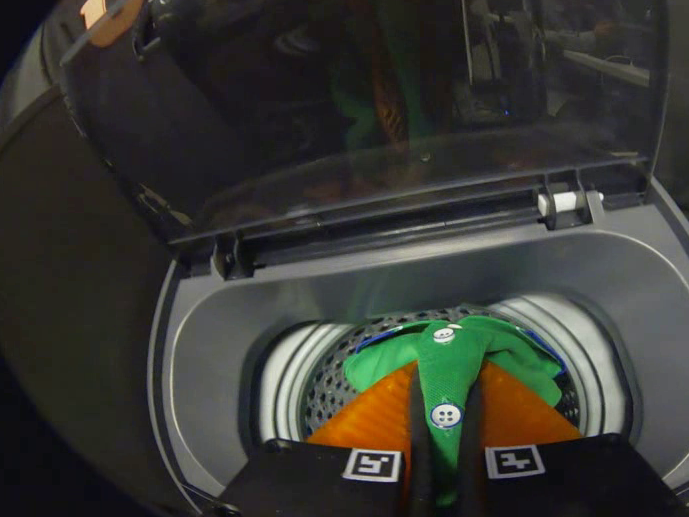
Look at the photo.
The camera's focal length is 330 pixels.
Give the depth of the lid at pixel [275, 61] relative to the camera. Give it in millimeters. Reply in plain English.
The depth is 136 mm.
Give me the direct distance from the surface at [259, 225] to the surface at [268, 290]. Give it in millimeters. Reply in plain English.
It's about 54 mm.
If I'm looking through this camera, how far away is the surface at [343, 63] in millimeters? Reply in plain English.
Depth: 133 mm.
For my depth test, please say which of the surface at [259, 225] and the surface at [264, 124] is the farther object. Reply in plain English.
That's the surface at [259, 225].
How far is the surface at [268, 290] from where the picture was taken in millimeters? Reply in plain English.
Somewhere near 239 mm.
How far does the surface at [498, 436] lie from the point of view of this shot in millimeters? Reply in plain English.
Roughly 76 mm.
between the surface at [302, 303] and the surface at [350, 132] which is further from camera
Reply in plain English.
Probably the surface at [302, 303].
